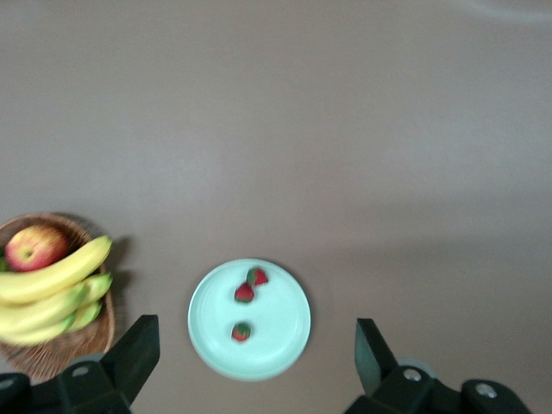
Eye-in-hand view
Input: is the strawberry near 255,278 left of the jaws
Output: Yes
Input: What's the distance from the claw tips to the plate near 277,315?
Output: Close to 40.8 cm.
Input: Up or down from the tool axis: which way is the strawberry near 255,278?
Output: Go down.
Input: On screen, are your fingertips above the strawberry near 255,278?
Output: No.
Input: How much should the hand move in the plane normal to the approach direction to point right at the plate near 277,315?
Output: Move the gripper 0.7 cm to the right and 14.6 cm down.
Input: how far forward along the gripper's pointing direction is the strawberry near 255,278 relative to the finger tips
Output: Around 36.2 cm to go.
